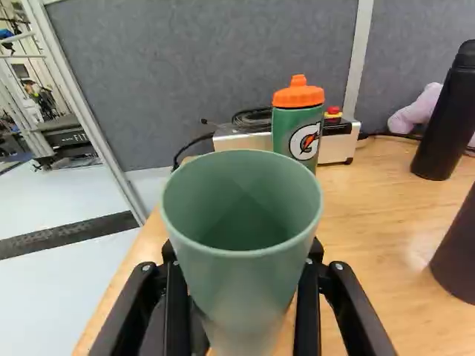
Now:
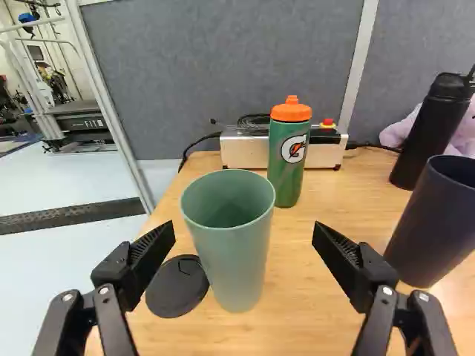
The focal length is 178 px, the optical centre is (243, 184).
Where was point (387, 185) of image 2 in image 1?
[409, 177]
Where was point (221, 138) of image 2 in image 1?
[215, 138]
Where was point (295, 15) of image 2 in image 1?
out of view
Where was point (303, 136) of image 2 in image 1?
[317, 125]
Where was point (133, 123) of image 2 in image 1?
[116, 131]
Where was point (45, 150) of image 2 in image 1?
[36, 169]
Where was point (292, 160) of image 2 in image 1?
[304, 156]
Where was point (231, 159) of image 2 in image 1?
hidden
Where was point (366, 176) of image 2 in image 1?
[383, 168]
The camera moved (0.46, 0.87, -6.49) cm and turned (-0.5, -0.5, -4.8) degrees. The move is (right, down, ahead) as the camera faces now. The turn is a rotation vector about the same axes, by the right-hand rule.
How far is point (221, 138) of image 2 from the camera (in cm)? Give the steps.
Same point in image 1: (215, 138)
Lens distortion: small
With the camera's turn undone = (215, 138) rotated by (0.5, 0.5, 4.8) degrees = (221, 134)
Parallax in y = 134 − 138 = -4 px, too small to triangulate
Estimated depth ≈ 48.0 cm
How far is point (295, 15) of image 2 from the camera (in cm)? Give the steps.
Same point in image 1: out of view, so can't triangulate
Estimated depth ≈ 48.5 cm
